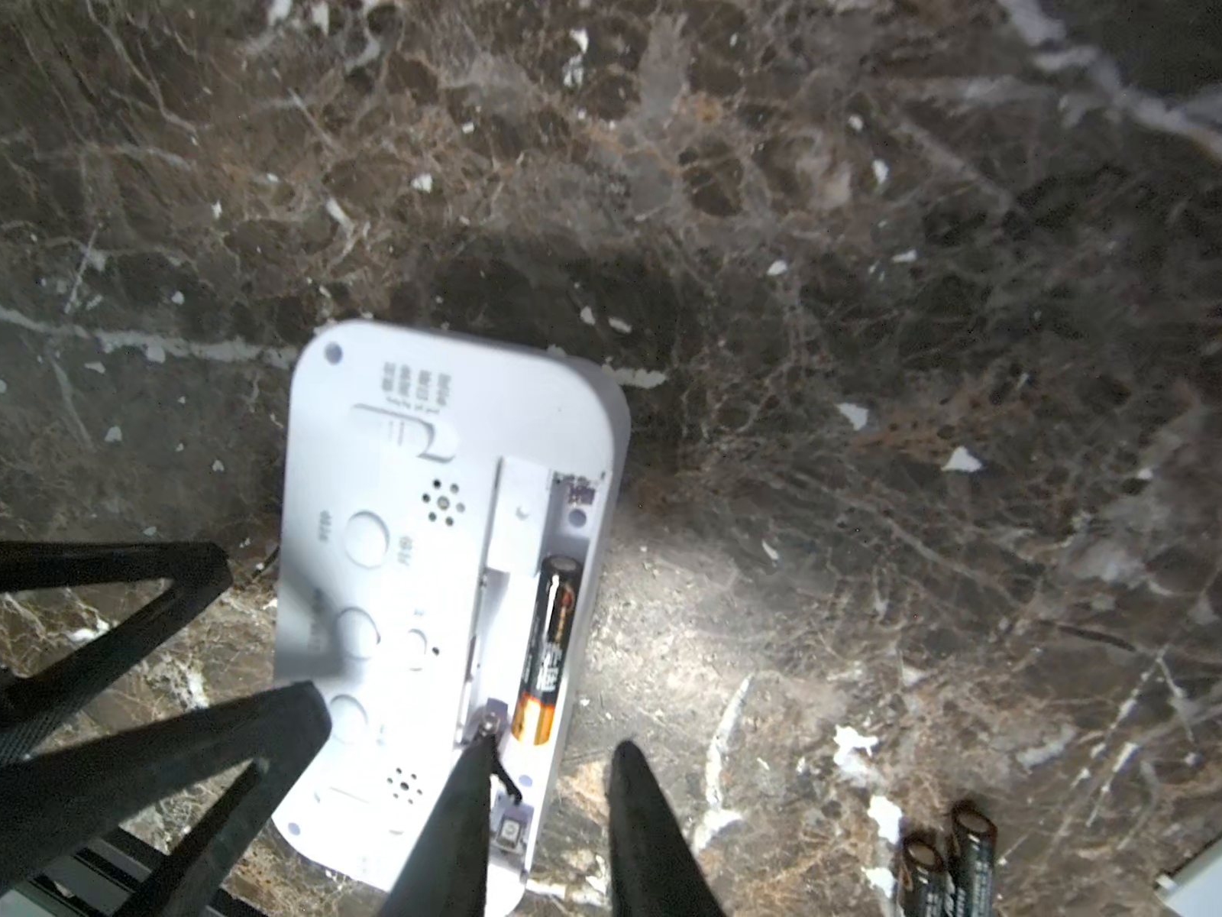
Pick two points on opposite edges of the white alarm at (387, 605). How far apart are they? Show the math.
True size ≈ 7.5 cm
Edges: (279, 584), (584, 646)
Size in the image = √((584 - 279)² + (646 - 584)²) = 311 px
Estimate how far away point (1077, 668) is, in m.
0.133
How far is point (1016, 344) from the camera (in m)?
0.124
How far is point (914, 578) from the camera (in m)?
0.138
